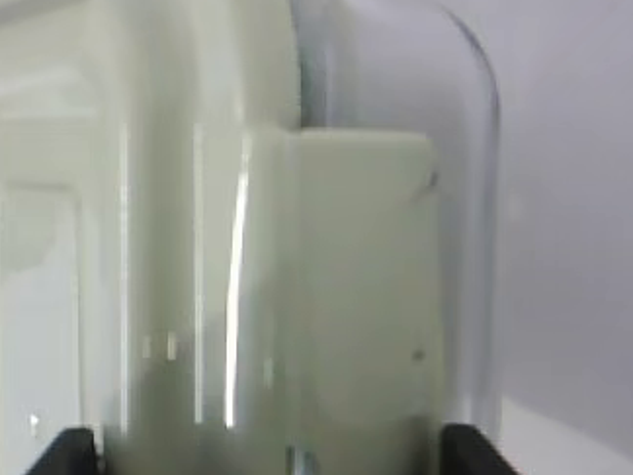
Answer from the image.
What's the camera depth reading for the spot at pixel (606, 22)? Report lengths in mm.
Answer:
119
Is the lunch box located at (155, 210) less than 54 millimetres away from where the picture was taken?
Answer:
No
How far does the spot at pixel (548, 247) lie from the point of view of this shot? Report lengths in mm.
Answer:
127
